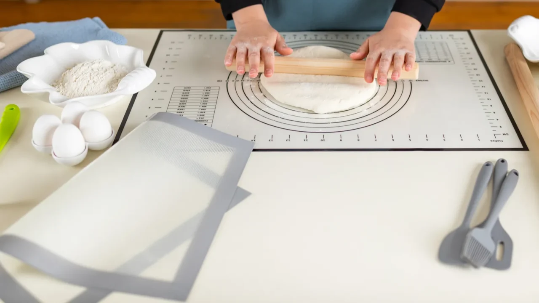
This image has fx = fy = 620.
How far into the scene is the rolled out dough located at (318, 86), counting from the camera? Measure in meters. 1.06m.
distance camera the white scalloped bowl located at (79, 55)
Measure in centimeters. Looks like 111cm.
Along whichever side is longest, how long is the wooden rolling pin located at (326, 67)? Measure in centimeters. About 33cm, I think.
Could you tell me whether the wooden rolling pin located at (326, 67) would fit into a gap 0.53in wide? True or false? false
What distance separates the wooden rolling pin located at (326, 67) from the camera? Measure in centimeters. Roughly 106cm from the viewpoint.
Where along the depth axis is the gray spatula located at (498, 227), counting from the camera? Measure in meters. I'd say 0.85m.
